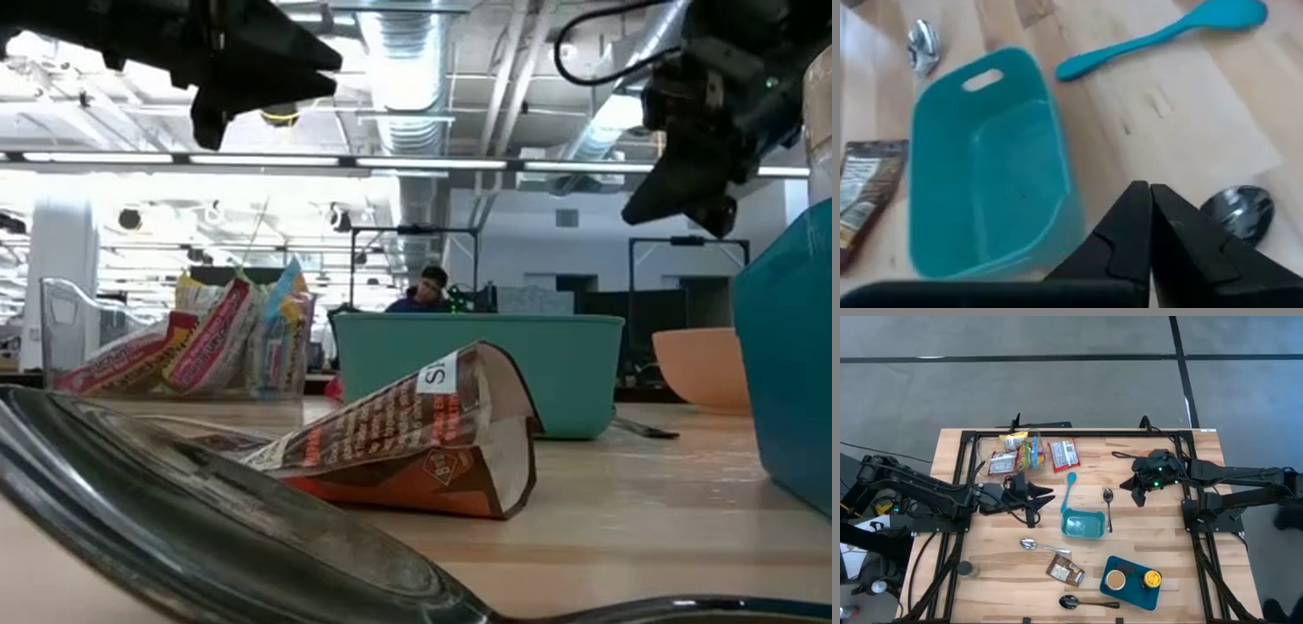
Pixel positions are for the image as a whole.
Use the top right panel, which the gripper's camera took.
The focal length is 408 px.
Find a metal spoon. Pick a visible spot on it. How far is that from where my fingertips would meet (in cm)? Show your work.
Where the fingertips would meet: at (1151, 200), depth ≈ 10.9 cm
Metal spoon: at (1238, 210), depth ≈ 23.0 cm
Ahead = object depth - fingertip depth = 23.0 - 10.9 = 12.1 cm
Right of the fingertips ≈ 6.1 cm
Down from the fingertips ≈ 2.7 cm
Total distance = sqrt(ahead^2 + right^2 + down^2) = sqrt(12.1^2 + 6.1^2 + 2.7^2) = 13.8 cm
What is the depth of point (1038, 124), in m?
0.330
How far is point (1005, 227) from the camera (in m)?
0.297
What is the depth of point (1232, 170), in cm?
26.3
